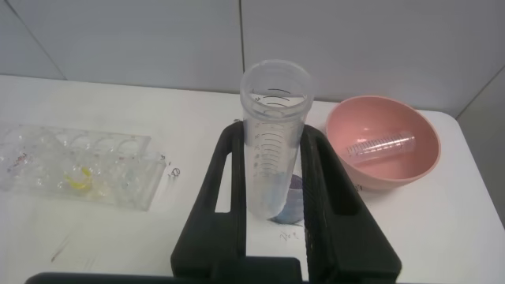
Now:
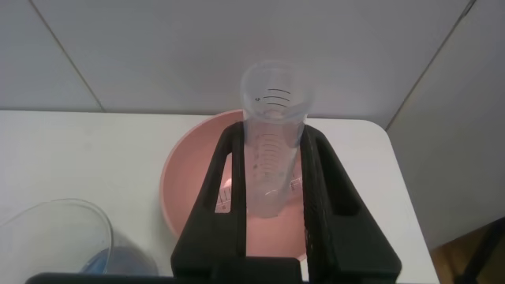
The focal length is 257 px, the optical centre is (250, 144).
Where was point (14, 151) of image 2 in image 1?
[194, 116]
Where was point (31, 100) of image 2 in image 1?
[200, 83]
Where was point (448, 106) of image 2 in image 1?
out of view
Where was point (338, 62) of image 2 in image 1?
[430, 68]
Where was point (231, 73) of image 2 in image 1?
[351, 72]
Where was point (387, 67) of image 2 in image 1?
[465, 73]
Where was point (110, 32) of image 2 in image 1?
[281, 41]
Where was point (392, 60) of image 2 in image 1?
[470, 68]
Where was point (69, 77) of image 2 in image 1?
[235, 69]
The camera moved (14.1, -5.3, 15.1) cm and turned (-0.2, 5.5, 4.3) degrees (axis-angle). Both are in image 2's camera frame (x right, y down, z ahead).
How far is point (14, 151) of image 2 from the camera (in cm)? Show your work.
Match in image 1: (194, 116)
Lens distortion: small
Corrected for the turn = (194, 116) rotated by (0.2, -5.5, -4.3) degrees = (165, 120)
Disparity in x = 165 − 14 = 151 px
Pixels from centre = 165 − 250 = -85 px
Depth = (focal length × move right − pixels from centre × move ahead) / disparity = (257 × 14.1 − (-85) × 15.1) / 151 = (3623.7 − (-1283.5)) / 151 = 4907.2 / 151 = 32.5 cm
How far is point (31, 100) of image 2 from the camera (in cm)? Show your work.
Match in image 1: (200, 83)
Lens distortion: small
Corrected for the turn = (200, 83) rotated by (0.2, -5.5, -4.3) degrees = (169, 85)
Disparity in x = 169 − 31 = 138 px
Pixels from centre = 169 − 250 = -81 px
Depth = (focal length × move right − pixels from centre × move ahead) / disparity = (257 × 14.1 − (-81) × 15.1) / 138 = (3623.7 − (-1223.1)) / 138 = 4846.8 / 138 = 35.1 cm
